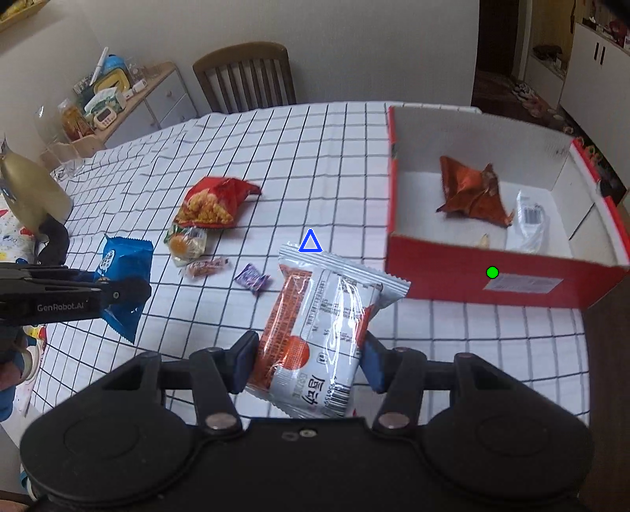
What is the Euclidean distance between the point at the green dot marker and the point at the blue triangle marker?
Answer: It's about 21.5 cm.
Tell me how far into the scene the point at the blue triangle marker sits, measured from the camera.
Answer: The point at the blue triangle marker sits about 35.9 cm away.
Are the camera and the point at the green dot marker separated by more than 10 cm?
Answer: Yep.
